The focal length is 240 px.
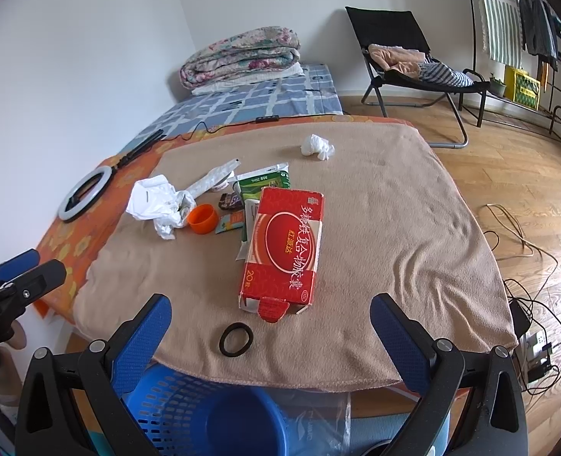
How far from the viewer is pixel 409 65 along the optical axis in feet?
2.841

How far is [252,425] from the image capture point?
1.138 ft

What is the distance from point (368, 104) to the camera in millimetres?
1401

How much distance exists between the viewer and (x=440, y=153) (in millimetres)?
925

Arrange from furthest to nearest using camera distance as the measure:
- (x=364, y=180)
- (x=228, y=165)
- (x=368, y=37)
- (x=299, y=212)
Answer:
(x=368, y=37)
(x=228, y=165)
(x=364, y=180)
(x=299, y=212)

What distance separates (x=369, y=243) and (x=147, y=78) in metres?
1.395

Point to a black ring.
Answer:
[236, 339]

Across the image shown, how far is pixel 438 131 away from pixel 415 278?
127.5 centimetres

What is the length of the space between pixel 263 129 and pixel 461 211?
46.0 centimetres

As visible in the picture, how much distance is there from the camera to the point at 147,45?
35.28 inches

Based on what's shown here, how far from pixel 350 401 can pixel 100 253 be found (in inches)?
22.74

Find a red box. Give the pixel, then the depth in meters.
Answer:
(282, 246), 0.255 meters

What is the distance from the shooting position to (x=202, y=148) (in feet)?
1.777

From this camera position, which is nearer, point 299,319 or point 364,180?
point 299,319

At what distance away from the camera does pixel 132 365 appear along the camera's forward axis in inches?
2.53

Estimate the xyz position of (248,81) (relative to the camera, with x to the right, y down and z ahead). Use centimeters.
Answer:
(-17.3, -83.2, 114.8)

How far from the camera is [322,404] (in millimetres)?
380

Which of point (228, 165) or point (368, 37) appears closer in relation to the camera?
point (228, 165)

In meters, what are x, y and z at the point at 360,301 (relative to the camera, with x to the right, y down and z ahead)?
(0.088, 0.080, 0.239)
